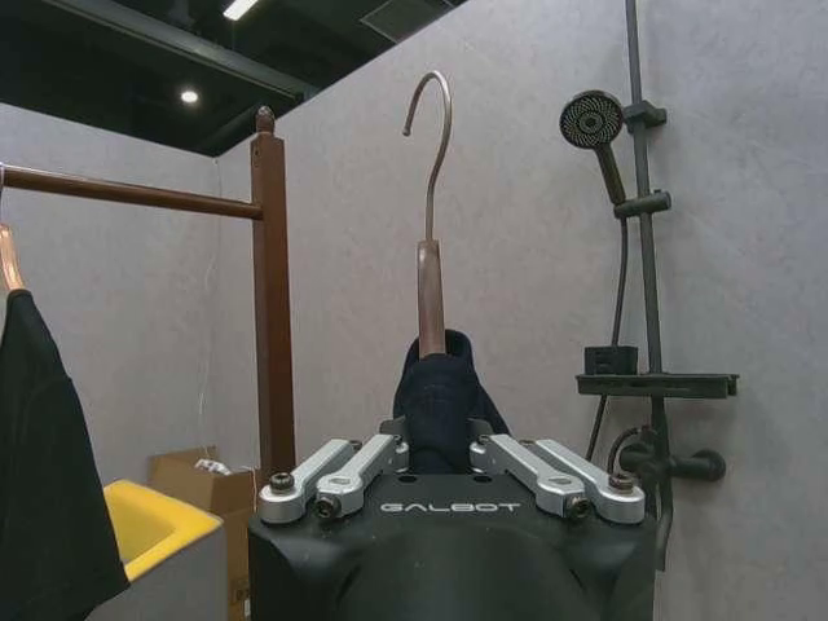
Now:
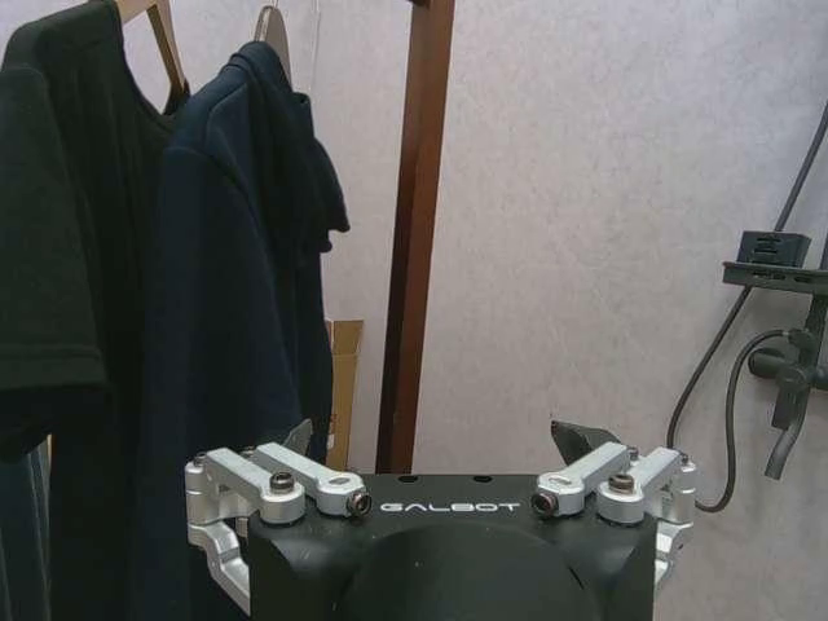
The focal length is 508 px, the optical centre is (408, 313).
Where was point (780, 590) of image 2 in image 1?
out of view
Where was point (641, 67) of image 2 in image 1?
[486, 213]
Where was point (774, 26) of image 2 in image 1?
[574, 177]
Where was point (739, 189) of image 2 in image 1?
[580, 308]
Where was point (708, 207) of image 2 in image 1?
[560, 326]
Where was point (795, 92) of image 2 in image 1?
[601, 226]
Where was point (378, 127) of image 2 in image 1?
hidden
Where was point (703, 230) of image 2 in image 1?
[560, 347]
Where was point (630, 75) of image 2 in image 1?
[479, 220]
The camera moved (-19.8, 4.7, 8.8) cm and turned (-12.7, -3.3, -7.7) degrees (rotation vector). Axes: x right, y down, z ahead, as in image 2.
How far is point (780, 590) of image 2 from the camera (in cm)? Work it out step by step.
Same point in image 1: out of view, so can't triangulate
Estimated depth ≈ 99.5 cm
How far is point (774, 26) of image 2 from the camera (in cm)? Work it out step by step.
Same point in image 1: (574, 177)
Lens distortion: small
Without the rotation = (574, 177) rotated by (12.7, 3.3, 7.7) degrees = (650, 71)
Parallax in x = 650 − 774 = -124 px
Pixels from centre = 650 − 408 = 242 px
Depth = (focal length × move right − pixels from centre × move ahead) ÷ parallax = (508 × (-19.8) − 242 × 8.8) ÷ (-124) = (-10058.4 − 2129.6) ÷ (-124) = -12188 ÷ (-124) = 98.3 cm
